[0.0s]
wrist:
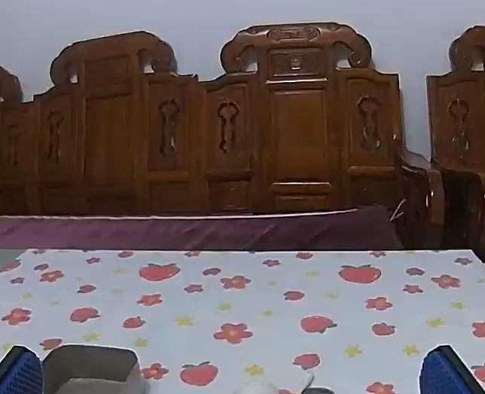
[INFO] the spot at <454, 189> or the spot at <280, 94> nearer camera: The spot at <454, 189>.
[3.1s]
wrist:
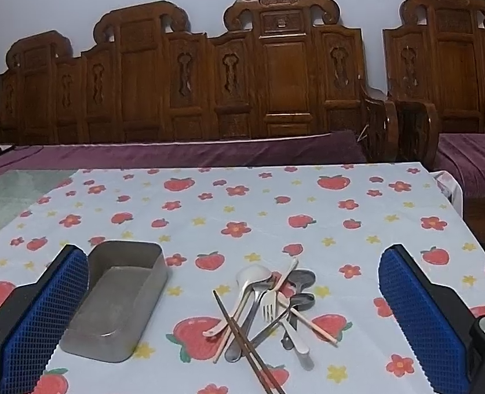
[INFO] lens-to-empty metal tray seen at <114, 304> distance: 0.50 m.
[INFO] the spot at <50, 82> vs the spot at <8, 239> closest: The spot at <8, 239>.
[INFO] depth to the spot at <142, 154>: 1.49 m.
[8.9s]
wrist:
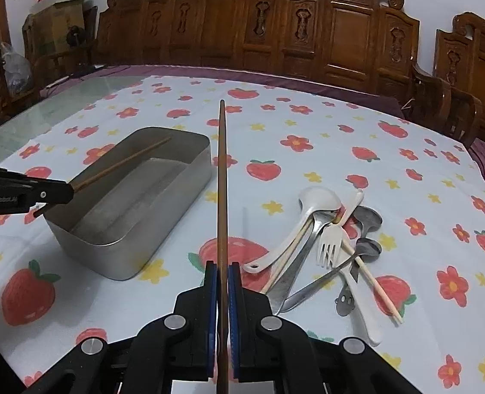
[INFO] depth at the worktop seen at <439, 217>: 0.32 m.
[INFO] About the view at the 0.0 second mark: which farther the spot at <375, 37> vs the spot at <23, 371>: The spot at <375, 37>.
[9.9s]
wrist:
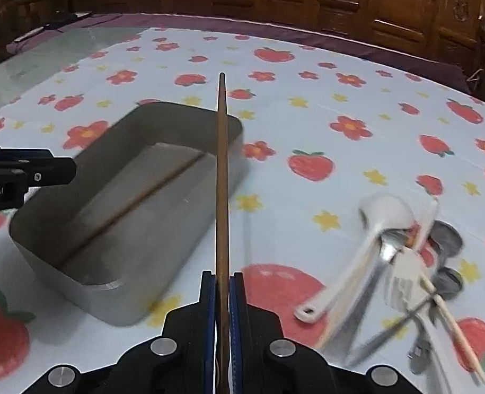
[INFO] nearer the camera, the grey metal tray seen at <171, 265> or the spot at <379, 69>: The grey metal tray seen at <171, 265>.
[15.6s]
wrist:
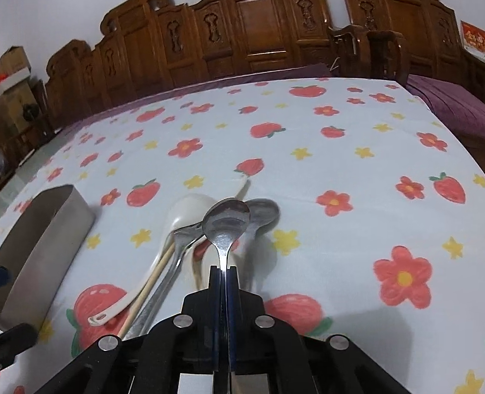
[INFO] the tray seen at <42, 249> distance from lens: 0.18 m.
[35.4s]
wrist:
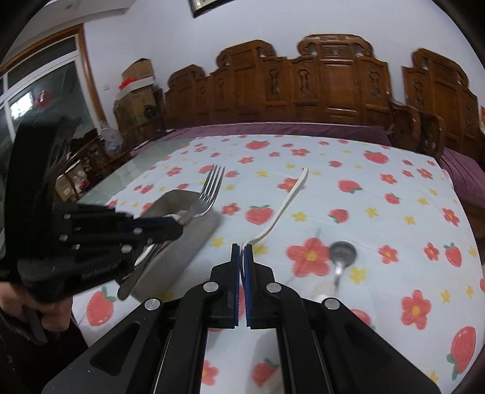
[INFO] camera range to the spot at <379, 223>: 0.25 m.
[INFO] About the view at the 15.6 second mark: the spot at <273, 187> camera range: 0.25 m.
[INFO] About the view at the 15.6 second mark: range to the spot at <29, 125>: 1.25 m.
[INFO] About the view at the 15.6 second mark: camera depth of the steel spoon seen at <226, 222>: 0.14 m.
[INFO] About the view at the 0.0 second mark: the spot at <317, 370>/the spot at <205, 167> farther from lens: The spot at <205, 167>.
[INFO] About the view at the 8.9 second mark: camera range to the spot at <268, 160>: 0.40 m.
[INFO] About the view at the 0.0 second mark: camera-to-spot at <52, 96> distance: 1.74 m.
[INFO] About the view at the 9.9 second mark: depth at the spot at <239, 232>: 0.27 m.
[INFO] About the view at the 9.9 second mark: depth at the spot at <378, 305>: 0.22 m.
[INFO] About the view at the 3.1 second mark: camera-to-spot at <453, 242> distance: 0.56 m.
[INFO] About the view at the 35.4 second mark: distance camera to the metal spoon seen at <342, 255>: 0.22 m.
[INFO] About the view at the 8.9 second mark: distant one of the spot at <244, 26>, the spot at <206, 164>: The spot at <244, 26>.
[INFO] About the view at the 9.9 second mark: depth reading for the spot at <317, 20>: 1.15 m.
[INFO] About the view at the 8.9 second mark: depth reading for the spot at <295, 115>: 0.54 m.
